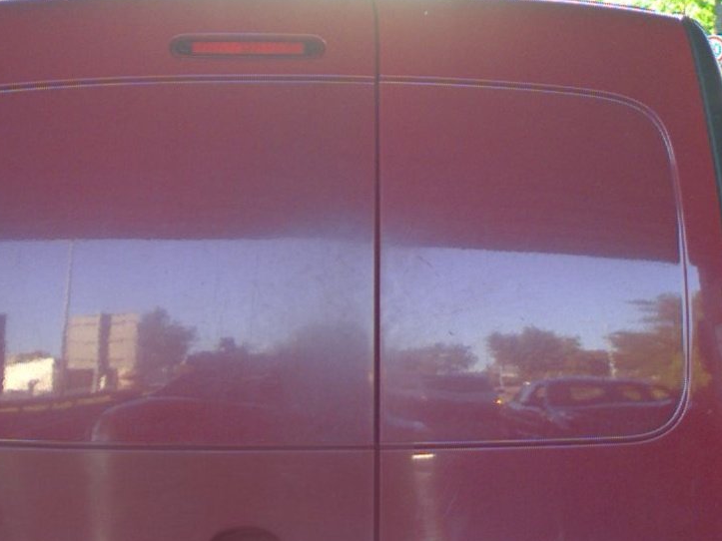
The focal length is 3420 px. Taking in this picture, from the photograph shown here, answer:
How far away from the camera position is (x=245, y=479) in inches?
201

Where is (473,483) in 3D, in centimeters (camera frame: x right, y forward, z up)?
(17, 506, -31)

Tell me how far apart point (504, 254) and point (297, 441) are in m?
0.41

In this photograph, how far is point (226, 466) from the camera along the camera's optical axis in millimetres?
5090

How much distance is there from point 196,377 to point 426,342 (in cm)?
35

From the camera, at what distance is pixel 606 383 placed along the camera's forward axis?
5.12 m

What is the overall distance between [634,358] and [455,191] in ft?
1.19

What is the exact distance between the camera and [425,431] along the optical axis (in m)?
5.10

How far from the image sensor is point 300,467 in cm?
505

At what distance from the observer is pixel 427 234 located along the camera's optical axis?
508 cm

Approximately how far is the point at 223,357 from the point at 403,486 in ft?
1.08

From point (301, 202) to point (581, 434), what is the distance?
0.54 metres

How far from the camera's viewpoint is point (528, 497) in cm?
510

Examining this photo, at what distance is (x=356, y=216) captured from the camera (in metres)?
5.10

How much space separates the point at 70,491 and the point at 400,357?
0.53m

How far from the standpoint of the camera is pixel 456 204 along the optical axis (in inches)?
201

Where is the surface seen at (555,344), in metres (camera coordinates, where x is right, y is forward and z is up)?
(0.29, 5.09, -0.11)

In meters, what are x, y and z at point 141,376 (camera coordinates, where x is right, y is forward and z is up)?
(-0.32, 5.06, -0.16)
